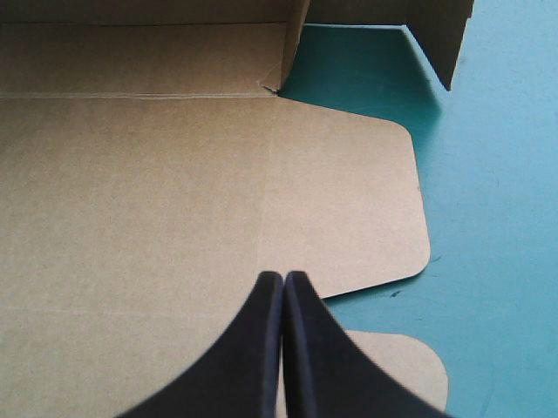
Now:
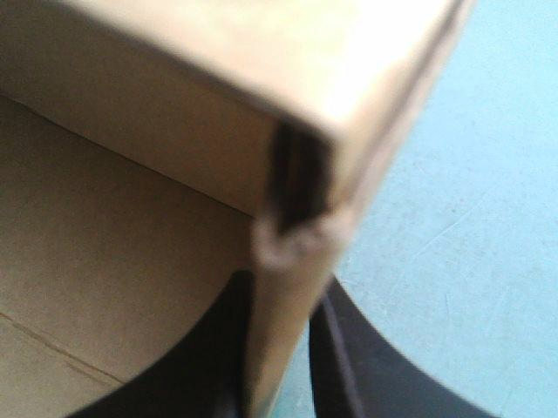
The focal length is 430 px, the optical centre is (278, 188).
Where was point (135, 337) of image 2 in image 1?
[154, 97]
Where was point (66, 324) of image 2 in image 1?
[112, 100]
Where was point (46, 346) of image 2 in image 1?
[104, 110]
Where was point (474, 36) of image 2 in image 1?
out of view
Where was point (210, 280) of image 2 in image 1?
[190, 67]
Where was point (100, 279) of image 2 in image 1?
[126, 80]
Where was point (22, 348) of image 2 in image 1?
[90, 113]
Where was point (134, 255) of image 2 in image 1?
[142, 67]
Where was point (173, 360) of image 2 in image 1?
on the gripper
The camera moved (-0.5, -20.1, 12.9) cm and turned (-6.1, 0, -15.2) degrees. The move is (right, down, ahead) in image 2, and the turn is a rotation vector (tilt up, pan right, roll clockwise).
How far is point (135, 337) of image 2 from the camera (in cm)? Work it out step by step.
In image 1: (154, 97)
Lens distortion: small
Without the rotation = (154, 97) rotated by (6.1, 0, 15.2) degrees = (185, 18)
Parallax in y = 18 - 337 = -319 px
Pixels from centre = 18 - 188 = -170 px
Depth = (focal length * move down - pixels from centre * move ahead) / parallax = (430 * (-20.1) - (-170) * 12.9) / (-319) = (-8643 - (-2193)) / (-319) = -6450 / (-319) = 20.2 cm
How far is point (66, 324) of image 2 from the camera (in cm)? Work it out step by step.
In image 1: (112, 100)
Lens distortion: small
Without the rotation = (112, 100) rotated by (6.1, 0, 15.2) degrees = (142, 9)
Parallax in y = 9 - 324 = -315 px
Pixels from centre = 9 - 188 = -179 px
Depth = (focal length * move down - pixels from centre * move ahead) / parallax = (430 * (-20.1) - (-179) * 12.9) / (-315) = (-8643 - (-2309.1)) / (-315) = -6333.9 / (-315) = 20.1 cm
